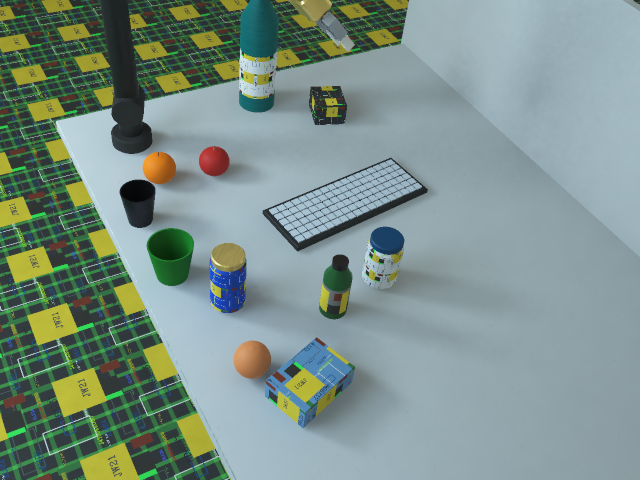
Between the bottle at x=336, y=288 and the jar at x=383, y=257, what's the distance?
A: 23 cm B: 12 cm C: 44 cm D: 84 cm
B
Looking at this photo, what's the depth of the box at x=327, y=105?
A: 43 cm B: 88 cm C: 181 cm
C
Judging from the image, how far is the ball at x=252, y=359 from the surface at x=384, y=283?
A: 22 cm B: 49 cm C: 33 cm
C
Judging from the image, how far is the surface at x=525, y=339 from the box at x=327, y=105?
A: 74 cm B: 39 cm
A
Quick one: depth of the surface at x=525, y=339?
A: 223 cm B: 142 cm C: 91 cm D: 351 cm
B
